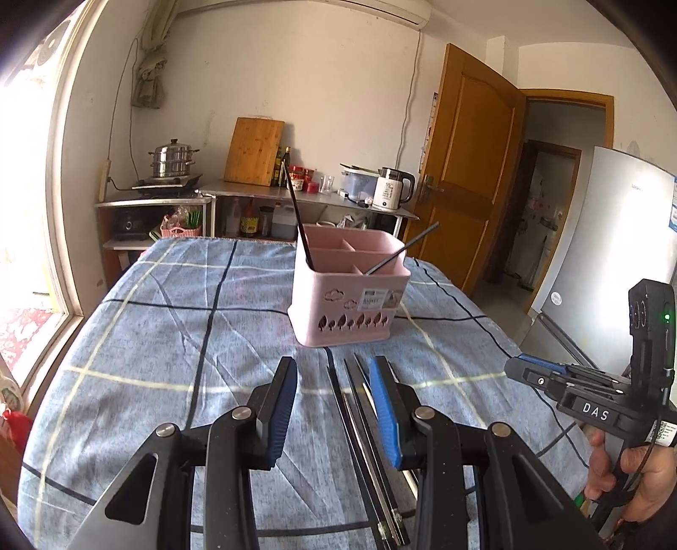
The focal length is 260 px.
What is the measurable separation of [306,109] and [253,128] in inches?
14.07

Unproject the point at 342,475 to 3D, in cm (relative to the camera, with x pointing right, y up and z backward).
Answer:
(0.7, -16.4, -19.8)

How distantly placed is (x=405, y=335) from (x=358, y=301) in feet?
0.397

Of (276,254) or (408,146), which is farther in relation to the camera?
(408,146)

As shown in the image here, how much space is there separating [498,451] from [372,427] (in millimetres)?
222

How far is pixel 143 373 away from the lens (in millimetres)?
235

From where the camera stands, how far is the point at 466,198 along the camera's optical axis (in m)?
1.496

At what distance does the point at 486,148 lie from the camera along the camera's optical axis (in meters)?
1.319

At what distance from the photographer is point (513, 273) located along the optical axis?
3.063 metres

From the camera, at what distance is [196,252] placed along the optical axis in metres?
0.526

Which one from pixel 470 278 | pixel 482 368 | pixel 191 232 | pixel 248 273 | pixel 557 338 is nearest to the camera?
pixel 482 368

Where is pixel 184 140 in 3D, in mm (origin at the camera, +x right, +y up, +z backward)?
(-980, 1009, -1252)

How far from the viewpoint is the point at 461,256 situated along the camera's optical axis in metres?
1.739

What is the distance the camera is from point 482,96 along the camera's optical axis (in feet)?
3.652

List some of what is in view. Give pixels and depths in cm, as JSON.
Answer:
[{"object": "blue checked cloth", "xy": [169, 339], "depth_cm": 29.3}]

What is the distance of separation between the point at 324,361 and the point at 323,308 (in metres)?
0.069

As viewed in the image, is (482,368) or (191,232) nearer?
(482,368)

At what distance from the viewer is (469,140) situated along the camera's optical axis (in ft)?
4.197
